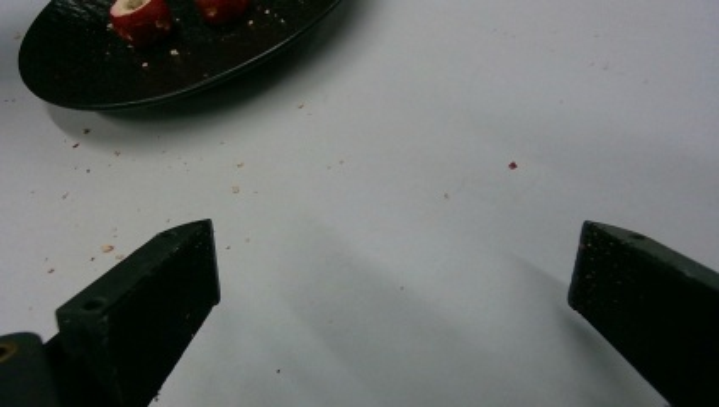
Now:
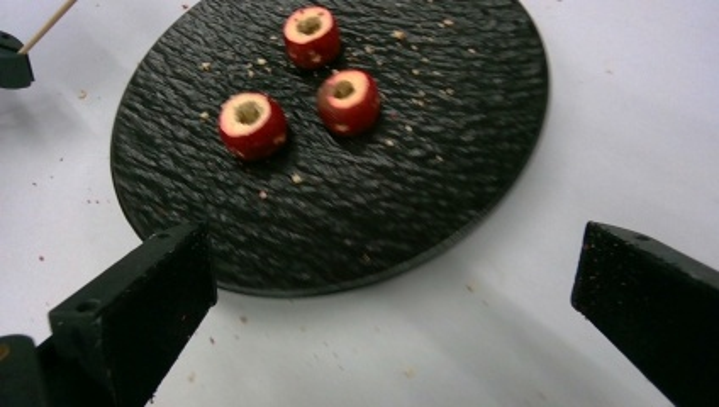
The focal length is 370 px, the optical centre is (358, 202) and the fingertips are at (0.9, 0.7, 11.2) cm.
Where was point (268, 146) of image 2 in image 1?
[152, 30]
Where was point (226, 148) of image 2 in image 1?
[117, 32]
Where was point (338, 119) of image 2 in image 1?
[208, 3]
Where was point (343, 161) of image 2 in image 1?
[213, 38]
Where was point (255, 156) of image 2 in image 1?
[142, 41]
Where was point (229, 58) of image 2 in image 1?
out of view
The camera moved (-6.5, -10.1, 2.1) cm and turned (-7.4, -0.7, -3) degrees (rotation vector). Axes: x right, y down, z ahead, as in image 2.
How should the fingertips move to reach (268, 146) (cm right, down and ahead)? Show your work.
Same point in image 1: (152, 30)
Lens distortion: small
Corrected for the turn = (152, 30) rotated by (7.4, 0.7, 3) degrees = (154, -42)
Shift in y = -42 - 146 = -188 px
Pixels from centre = -42 - 202 = -244 px
Depth = (focal length * move down - pixels from centre * move ahead) / shift = (370 * (-10.1) - (-244) * 2.1) / (-188) = (-3737 - (-512.4)) / (-188) = -3224.6 / (-188) = 17.2 cm
Right of the camera = (x - centre x) * depth / focal length = (268 - 358) * 17.2 / 370 = -4.2 cm
Down from the camera = (y - centre y) * depth / focal length = (146 - 202) * 17.2 / 370 = -2.6 cm
From the fingertips = (right, down, depth) - fingertips = (-4.2, -2.6, 17.2) - (0.9, 0.7, 11.2) = (-5.1, -3.3, 6.0) cm
Between the fingers? no
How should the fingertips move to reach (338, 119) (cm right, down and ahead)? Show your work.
Same point in image 1: (208, 3)
Lens distortion: small
Corrected for the turn = (208, 3) rotated by (7.4, 0.7, 3) degrees = (213, -71)
Shift in y = -71 - 119 = -190 px
Pixels from centre = -71 - 202 = -273 px
Depth = (focal length * move down - pixels from centre * move ahead) / shift = (370 * (-10.1) - (-273) * 2.1) / (-190) = (-3737 - (-573.3)) / (-190) = -3163.7 / (-190) = 16.7 cm
Right of the camera = (x - centre x) * depth / focal length = (338 - 358) * 16.7 / 370 = -0.9 cm
Down from the camera = (y - centre y) * depth / focal length = (119 - 202) * 16.7 / 370 = -3.7 cm
From the fingertips = (right, down, depth) - fingertips = (-0.9, -3.7, 16.7) - (0.9, 0.7, 11.2) = (-1.8, -4.4, 5.5) cm
Between the fingers? no
